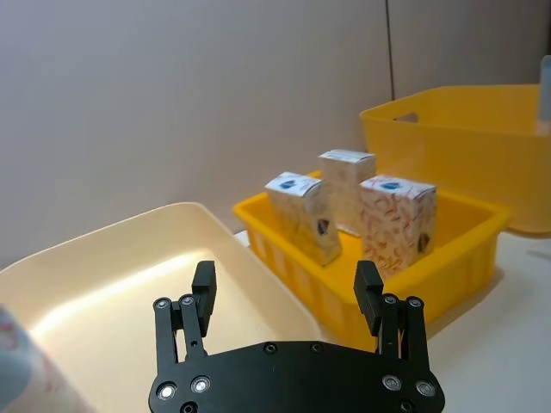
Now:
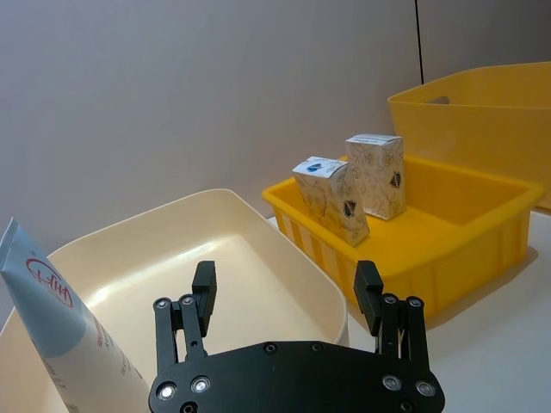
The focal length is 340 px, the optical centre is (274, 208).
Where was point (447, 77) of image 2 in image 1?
[417, 96]
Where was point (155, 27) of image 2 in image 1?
[122, 32]
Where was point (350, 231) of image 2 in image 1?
[323, 249]
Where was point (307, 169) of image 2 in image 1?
[281, 185]
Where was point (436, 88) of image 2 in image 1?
[406, 104]
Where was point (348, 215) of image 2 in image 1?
[321, 233]
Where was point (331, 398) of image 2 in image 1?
on the gripper
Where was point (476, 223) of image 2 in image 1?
[448, 246]
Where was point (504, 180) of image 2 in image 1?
[474, 201]
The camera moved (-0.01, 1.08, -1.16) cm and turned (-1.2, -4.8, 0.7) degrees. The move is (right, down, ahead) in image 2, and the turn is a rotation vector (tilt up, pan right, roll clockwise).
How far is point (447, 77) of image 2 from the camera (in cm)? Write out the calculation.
Same point in image 1: (417, 96)
Lens distortion: small
Without the rotation = (417, 96) rotated by (1.2, 4.8, -0.7) degrees = (452, 81)
Shift in x = 452 - 447 = 5 px, too small to triangulate
Depth by eye ≈ 57.1 cm
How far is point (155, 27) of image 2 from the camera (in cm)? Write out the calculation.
Same point in image 1: (122, 32)
Lens distortion: small
Without the rotation = (122, 32) rotated by (1.2, 4.8, -0.7) degrees = (151, 31)
Shift in x = 151 - 155 = -4 px, too small to triangulate
Depth by eye ≈ 39.6 cm
